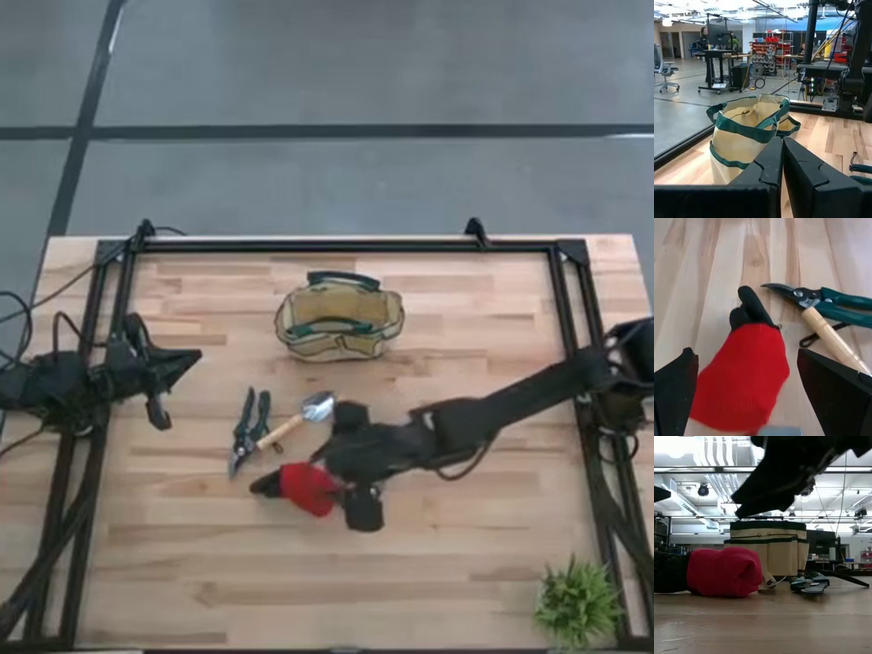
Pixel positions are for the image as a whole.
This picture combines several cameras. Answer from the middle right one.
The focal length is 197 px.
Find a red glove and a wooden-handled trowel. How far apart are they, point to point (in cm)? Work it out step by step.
Red glove: pixel (744, 369), depth ~ 15.6 cm
Wooden-handled trowel: pixel (834, 339), depth ~ 21.1 cm
Difference across the image ~ 10.2 cm
Depth difference = 21.1 - 15.6 = 5.5 cm
Straight-line distance = sqrt(difference across the image**2 + depth difference**2) = sqrt(10.2**2 + 5.5**2) = 11.6 cm
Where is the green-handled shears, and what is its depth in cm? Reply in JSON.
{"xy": [856, 317], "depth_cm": 22.6}
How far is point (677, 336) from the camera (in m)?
0.236
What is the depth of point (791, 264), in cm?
29.5
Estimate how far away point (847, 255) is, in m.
0.306
